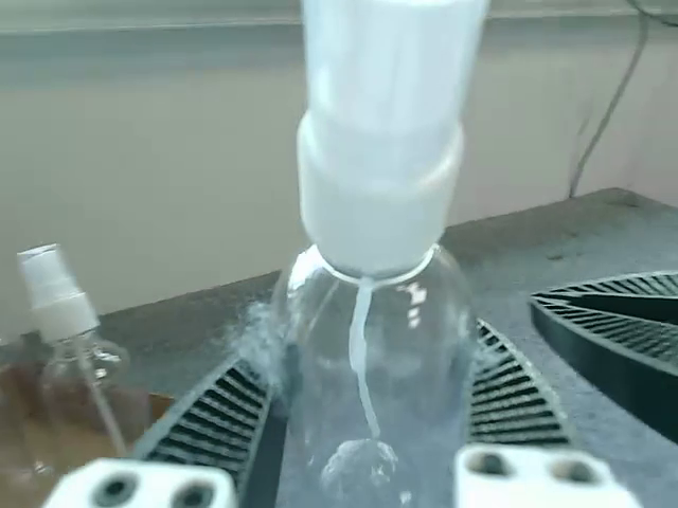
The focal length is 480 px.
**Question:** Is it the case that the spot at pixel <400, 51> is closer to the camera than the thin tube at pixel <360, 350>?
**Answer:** Yes.

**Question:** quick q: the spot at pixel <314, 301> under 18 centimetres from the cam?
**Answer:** Yes.

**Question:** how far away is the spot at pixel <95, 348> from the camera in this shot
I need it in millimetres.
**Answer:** Around 223 millimetres.

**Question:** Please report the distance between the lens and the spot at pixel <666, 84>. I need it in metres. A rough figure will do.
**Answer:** Roughly 0.66 metres.

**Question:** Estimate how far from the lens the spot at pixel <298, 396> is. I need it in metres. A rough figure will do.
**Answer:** Somewhere near 0.10 metres.

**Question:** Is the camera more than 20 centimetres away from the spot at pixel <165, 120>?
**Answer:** Yes.

